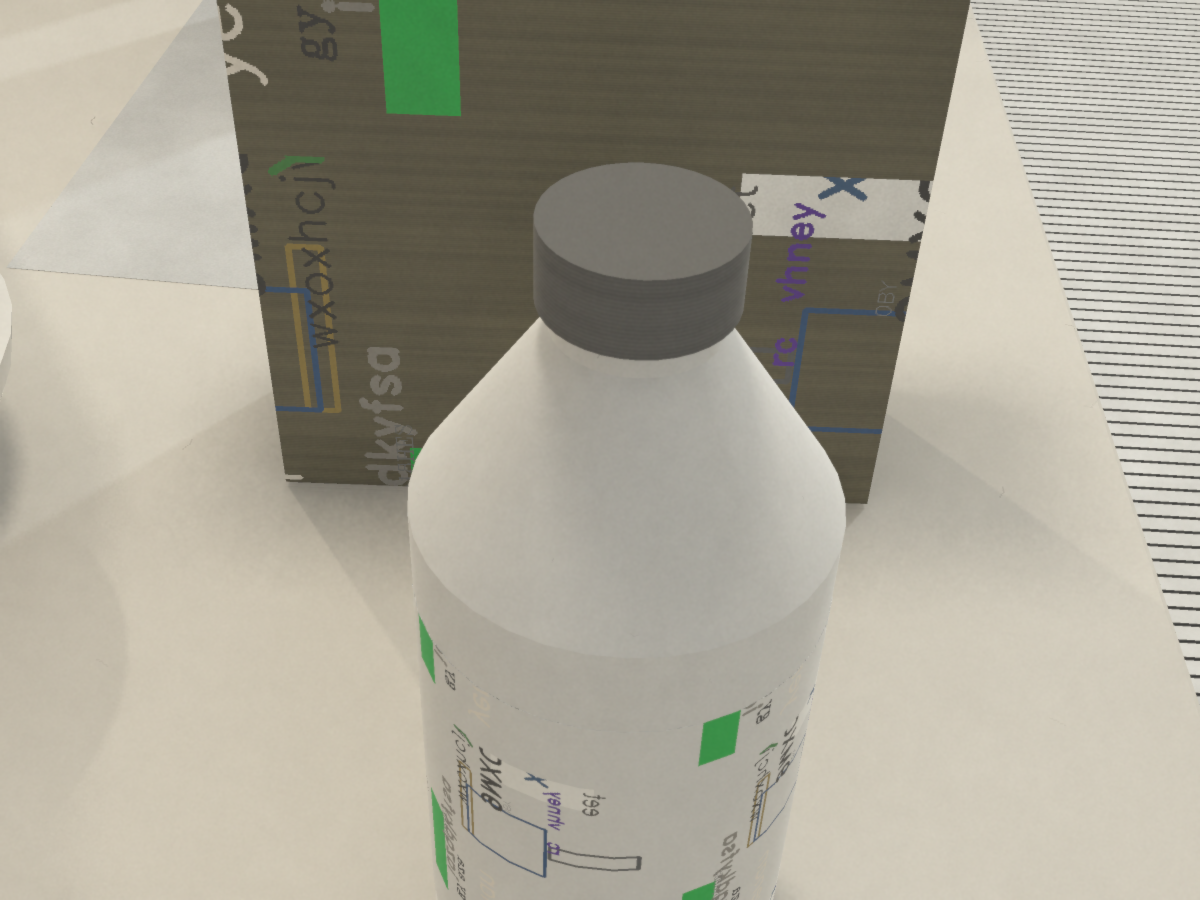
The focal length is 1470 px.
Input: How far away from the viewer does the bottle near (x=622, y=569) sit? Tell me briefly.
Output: Relative to the camera, the bottle near (x=622, y=569) sits at a depth of 20.6 cm.
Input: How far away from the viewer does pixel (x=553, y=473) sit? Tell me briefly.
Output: Relative to the camera, pixel (x=553, y=473) sits at a depth of 20.7 cm.
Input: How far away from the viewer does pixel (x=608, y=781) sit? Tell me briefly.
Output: Relative to the camera, pixel (x=608, y=781) sits at a depth of 22.7 cm.
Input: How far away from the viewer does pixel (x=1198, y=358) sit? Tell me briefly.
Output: Relative to the camera, pixel (x=1198, y=358) sits at a depth of 167.4 cm.
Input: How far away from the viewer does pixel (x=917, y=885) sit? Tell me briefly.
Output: Relative to the camera, pixel (x=917, y=885) sits at a depth of 31.5 cm.
